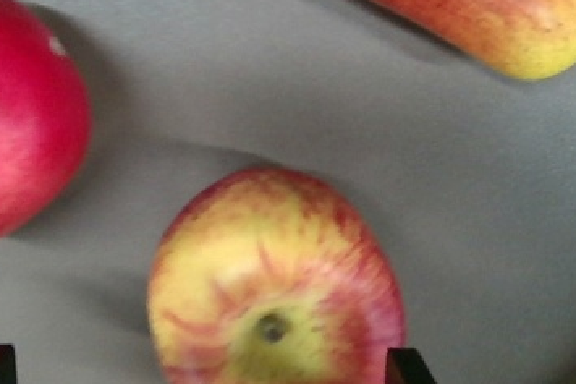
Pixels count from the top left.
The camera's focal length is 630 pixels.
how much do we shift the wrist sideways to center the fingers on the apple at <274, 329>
19 mm to the right

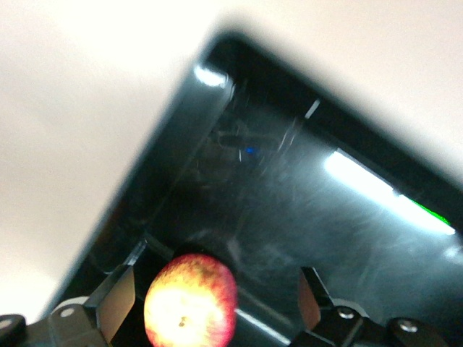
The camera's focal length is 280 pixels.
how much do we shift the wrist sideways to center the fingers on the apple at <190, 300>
14 mm to the left

